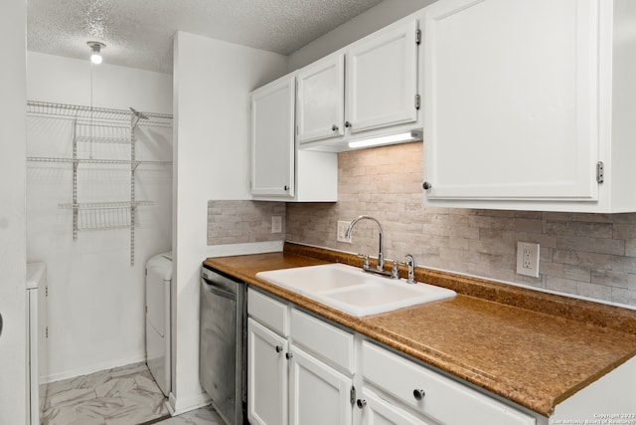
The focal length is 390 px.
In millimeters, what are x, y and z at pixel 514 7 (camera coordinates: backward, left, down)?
(-1243, -619, -646)

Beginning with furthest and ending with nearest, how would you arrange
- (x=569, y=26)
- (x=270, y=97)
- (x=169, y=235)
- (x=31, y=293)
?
(x=169, y=235), (x=270, y=97), (x=31, y=293), (x=569, y=26)

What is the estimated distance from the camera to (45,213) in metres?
2.85

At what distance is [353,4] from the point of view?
2.17 meters

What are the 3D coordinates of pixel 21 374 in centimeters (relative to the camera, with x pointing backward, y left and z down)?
(-118, 89, 48)

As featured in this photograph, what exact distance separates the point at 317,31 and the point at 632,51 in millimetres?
1796

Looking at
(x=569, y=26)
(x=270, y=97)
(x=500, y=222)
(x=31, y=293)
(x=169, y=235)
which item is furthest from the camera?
(x=169, y=235)

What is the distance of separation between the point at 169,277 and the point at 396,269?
4.96 ft

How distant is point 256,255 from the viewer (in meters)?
2.75

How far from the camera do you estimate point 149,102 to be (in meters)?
3.24

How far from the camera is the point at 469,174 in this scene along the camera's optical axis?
1384 mm

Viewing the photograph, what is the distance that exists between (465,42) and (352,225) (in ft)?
3.05

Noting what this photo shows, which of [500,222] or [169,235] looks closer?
[500,222]

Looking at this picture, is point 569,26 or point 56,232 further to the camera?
point 56,232

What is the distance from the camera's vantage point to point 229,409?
220 cm

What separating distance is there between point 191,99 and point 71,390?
2.19 metres

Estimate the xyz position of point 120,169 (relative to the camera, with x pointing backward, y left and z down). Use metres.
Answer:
(-3.12, 1.56, -0.34)

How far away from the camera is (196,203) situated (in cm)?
256

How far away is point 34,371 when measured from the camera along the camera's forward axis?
6.65 ft

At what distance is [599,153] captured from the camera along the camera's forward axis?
3.50 feet

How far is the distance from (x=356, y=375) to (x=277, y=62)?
2303mm

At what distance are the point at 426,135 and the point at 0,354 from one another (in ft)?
5.13
